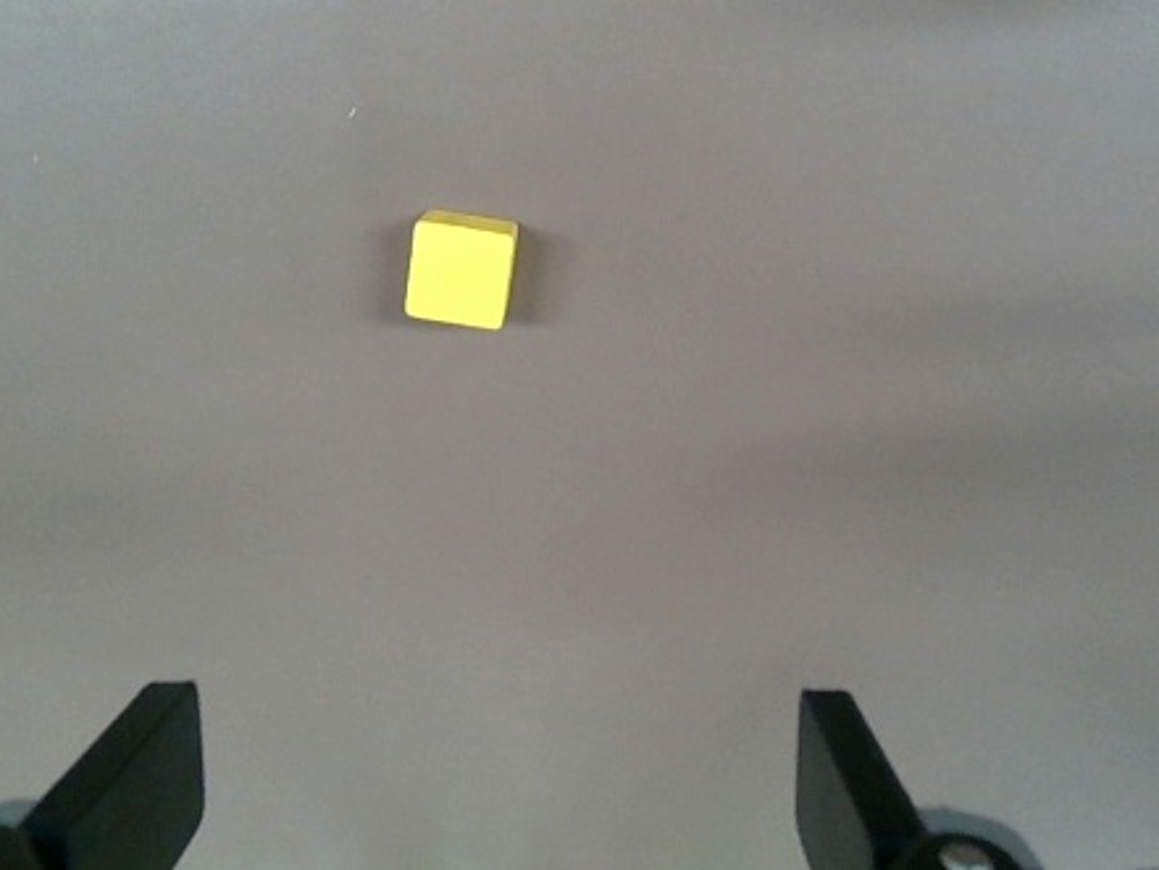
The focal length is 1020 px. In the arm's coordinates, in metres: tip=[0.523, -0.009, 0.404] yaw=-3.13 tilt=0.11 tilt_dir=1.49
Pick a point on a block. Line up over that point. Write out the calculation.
Block: at (461, 251)
Spot straight below the gripper: (556, 289)
Error right in the image ≈ -0.046 m
Error up in the image ≈ 0.029 m
Image right, in the arm's axes = (cos(yaw), sin(yaw)) = (cos(-3.13), sin(-3.13)) = (-1.000, -0.012)
Image up, in the arm's axes = (-sin(yaw), cos(yaw)) = (0.012, -1.000)
Move = error right · image right + error up · image up = -0.046 · (-1.000, -0.012) + 0.029 · (0.012, -1.000) = (0.046, -0.028) m
New position = tip + move = (0.523, -0.009) + (0.046, -0.028) = (0.569, -0.037) m
Length of the move = √(0.046² + (-0.028)²) = 0.054 m
Lined up already (within 0.02 m)? 0.054 ≥ 0.02, so no
